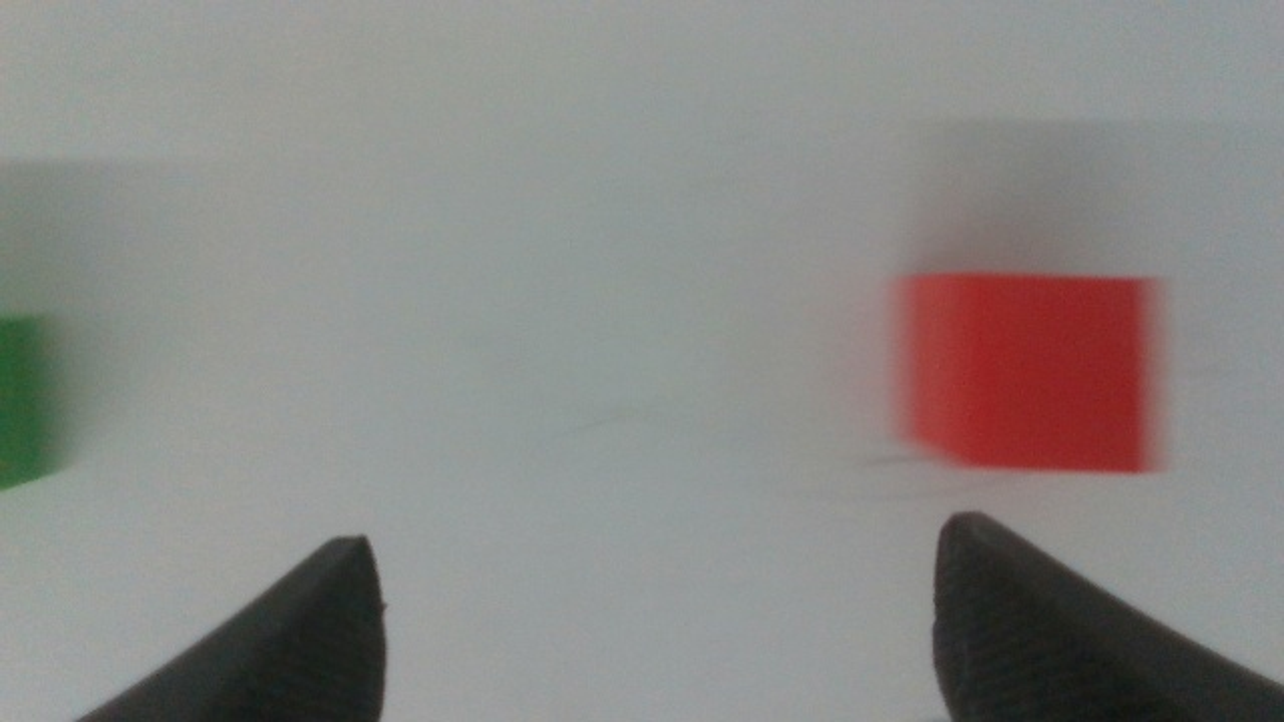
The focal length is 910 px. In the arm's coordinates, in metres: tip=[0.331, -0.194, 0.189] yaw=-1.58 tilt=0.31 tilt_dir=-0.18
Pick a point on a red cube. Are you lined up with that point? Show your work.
Red cube: pixel (1028, 343)
Going straight down, the gripper lands at: (632, 436)
Error right in the picture ≈ 0.087 m
Error up in the picture ≈ 0.027 m
Picture right, in the arm's axes = (cos(yaw), sin(yaw)) = (cos(-1.58), sin(-1.58)) = (-0.009, -1.000)
Picture up, in the arm's axes = (-sin(yaw), cos(yaw)) = (1.000, -0.009)
Move = error right × picture right + error up × picture up = 0.087 × (-0.009, -1.000) + 0.027 × (1.000, -0.009) = (0.026, -0.087) m
Goal = tip + move = (0.331, -0.194) + (0.026, -0.087) = (0.357, -0.281) m
Distance to move = √(0.026² + (-0.087)²) = 0.091 m
Lined up (within 0.02 m)? 0.091 ≥ 0.02, so no
